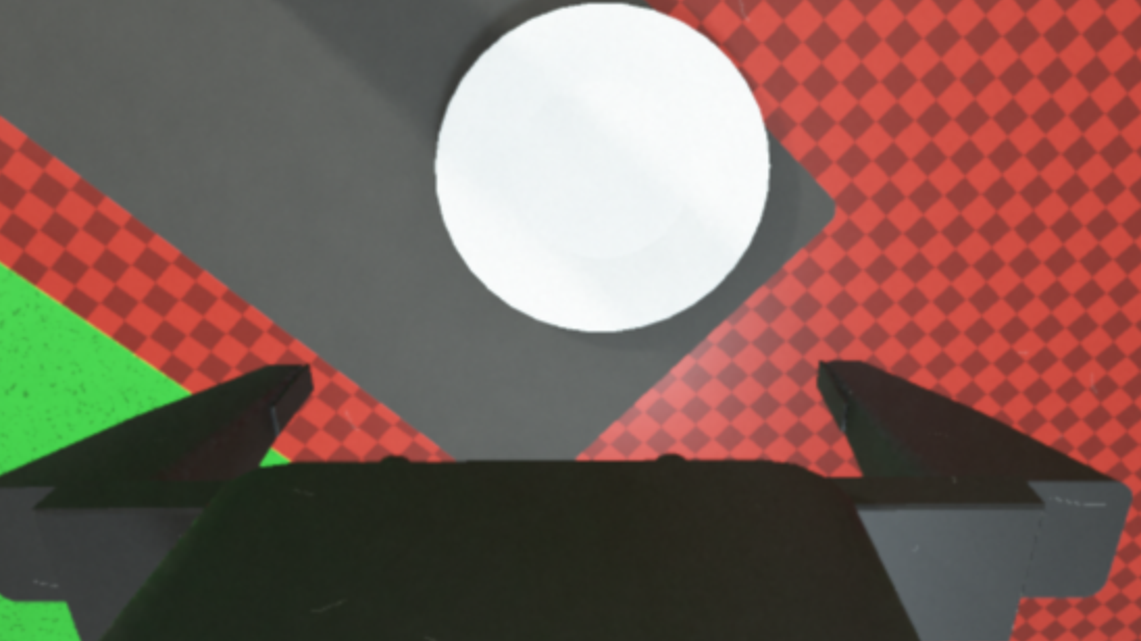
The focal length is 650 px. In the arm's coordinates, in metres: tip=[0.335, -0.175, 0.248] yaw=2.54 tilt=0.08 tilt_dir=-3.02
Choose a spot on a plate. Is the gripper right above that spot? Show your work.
Plate: pixel (602, 167)
Going straight down, the gripper lands at: (568, 166)
Offset right in the image ≈ 0.018 m
Offset up in the image ≈ -0.002 m
Image right, in the arm's axes = (cos(yaw), sin(yaw)) = (cos(2.54), sin(2.54)) = (-0.824, 0.566)
Image up, in the arm's axes = (-sin(yaw), cos(yaw)) = (-0.566, -0.824)
Move = offset right × image right + offset up × image up = 0.018 × (-0.824, 0.566) + (-0.002) × (-0.566, -0.824) = (-0.014, 0.012) m
Goal = tip + move = (0.335, -0.175) + (-0.014, 0.012) = (0.321, -0.163) m
Length of the move = √((-0.014)² + 0.012²) = 0.018 m
Lined up (within 0.02 m)? 0.018 < 0.02, so yes
